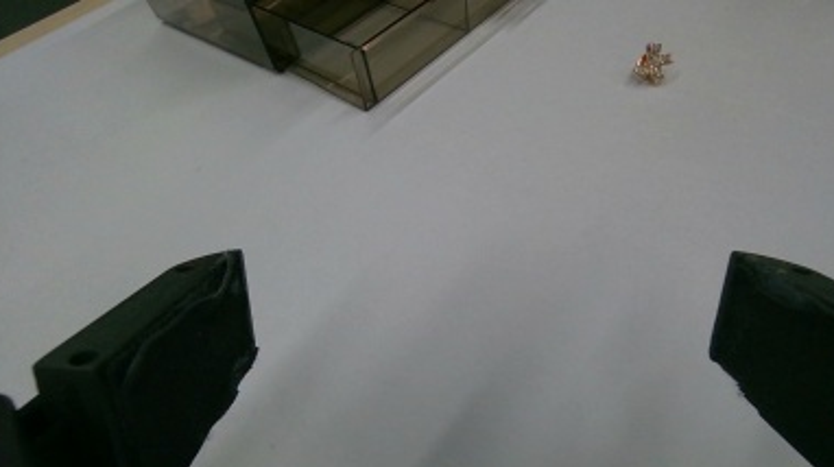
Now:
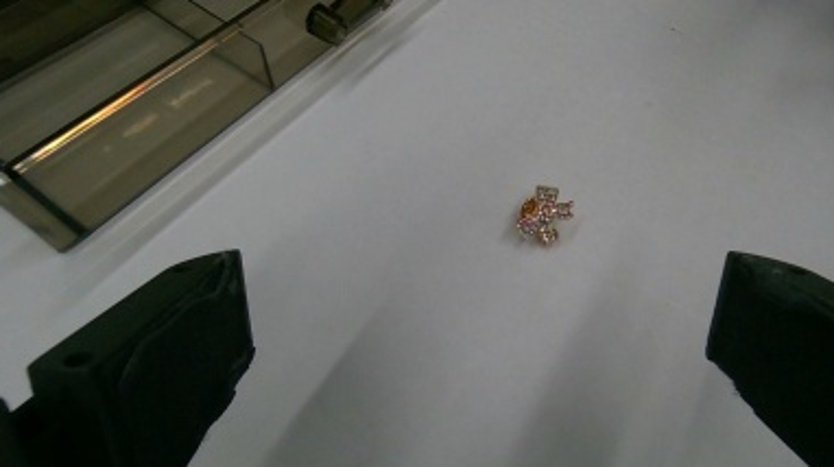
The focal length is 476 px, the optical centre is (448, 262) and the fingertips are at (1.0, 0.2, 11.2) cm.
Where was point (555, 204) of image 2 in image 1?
[660, 55]
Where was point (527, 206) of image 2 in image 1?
[641, 60]
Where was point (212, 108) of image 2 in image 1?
[431, 44]
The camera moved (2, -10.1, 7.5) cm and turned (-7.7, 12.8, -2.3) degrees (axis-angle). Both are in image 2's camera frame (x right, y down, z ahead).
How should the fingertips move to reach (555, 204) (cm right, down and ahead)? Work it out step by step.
In image 1: (660, 55)
Lens distortion: small
Without the rotation = (660, 55) rotated by (7.7, -12.8, 2.3) degrees = (561, 0)
Disparity in y = 0 - 204 = -204 px
Pixels from centre = 0 - 262 = -262 px
Depth = (focal length * move down - pixels from centre * move ahead) / disparity = (476 * (-10.1) - (-262) * 7.5) / (-204) = (-4807.6 - (-1965)) / (-204) = -2842.6 / (-204) = 13.9 cm
Right of the camera = (x - centre x) * depth / focal length = (555 - 448) * 13.9 / 476 = 3.1 cm
Down from the camera = (y - centre y) * depth / focal length = (204 - 262) * 13.9 / 476 = -1.7 cm
Offset = (right, down, depth) - fingertips = (3.1, -1.7, 13.9) - (1.0, 0.2, 11.2) = (2.1, -1.9, 2.7) cm
Between the fingers? no
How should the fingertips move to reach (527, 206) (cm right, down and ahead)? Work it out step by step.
In image 1: (641, 60)
Lens distortion: small
Without the rotation = (641, 60) rotated by (7.7, -12.8, 2.3) degrees = (543, 2)
Disparity in y = 2 - 206 = -204 px
Pixels from centre = 2 - 262 = -260 px
Depth = (focal length * move down - pixels from centre * move ahead) / disparity = (476 * (-10.1) - (-260) * 7.5) / (-204) = (-4807.6 - (-1950)) / (-204) = -2857.6 / (-204) = 14.0 cm
Right of the camera = (x - centre x) * depth / focal length = (527 - 448) * 14.0 / 476 = 2.3 cm
Down from the camera = (y - centre y) * depth / focal length = (206 - 262) * 14.0 / 476 = -1.6 cm
Offset = (right, down, depth) - fingertips = (2.3, -1.6, 14.0) - (1.0, 0.2, 11.2) = (1.3, -1.8, 2.8) cm
Between the fingers? no
